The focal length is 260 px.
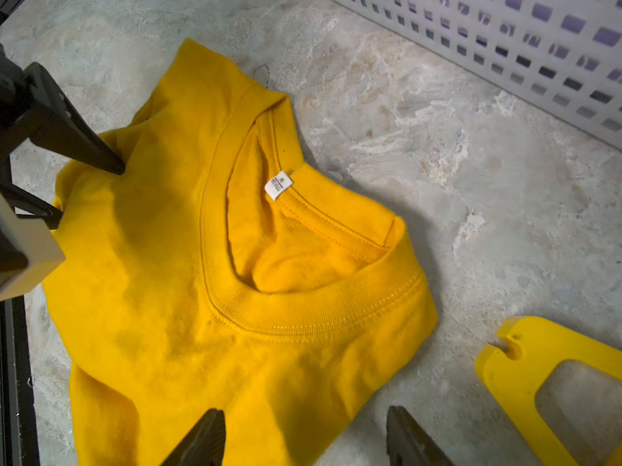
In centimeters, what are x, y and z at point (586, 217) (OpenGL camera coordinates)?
(13.5, 0.7, -13.7)

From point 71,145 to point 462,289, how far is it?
0.248m

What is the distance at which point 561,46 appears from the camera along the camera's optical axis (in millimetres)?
120

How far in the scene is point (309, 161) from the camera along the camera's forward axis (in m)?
0.178

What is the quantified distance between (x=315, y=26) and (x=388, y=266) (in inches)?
7.09

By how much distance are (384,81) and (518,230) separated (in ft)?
0.382

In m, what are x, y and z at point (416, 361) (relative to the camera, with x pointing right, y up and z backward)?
(0.055, -0.063, -0.142)

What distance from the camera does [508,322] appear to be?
0.133m

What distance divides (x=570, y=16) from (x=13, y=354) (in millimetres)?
411

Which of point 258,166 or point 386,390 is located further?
point 258,166

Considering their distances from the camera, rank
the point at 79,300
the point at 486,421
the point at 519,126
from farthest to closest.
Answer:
the point at 79,300 → the point at 519,126 → the point at 486,421

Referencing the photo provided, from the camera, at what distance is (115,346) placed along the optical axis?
0.529 ft

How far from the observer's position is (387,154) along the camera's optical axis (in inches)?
6.63

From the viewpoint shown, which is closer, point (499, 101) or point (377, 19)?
point (499, 101)

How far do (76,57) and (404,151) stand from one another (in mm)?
385

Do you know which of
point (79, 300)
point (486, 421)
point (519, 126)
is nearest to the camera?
point (486, 421)

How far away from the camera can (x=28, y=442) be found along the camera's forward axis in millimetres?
193

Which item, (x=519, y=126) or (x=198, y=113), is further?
(x=198, y=113)

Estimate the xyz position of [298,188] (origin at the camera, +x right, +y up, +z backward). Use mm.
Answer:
(-8, 25, -160)

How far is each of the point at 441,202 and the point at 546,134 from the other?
62 millimetres

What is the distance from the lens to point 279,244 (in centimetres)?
15.7

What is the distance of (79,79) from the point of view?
282 millimetres

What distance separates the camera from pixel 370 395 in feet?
0.449
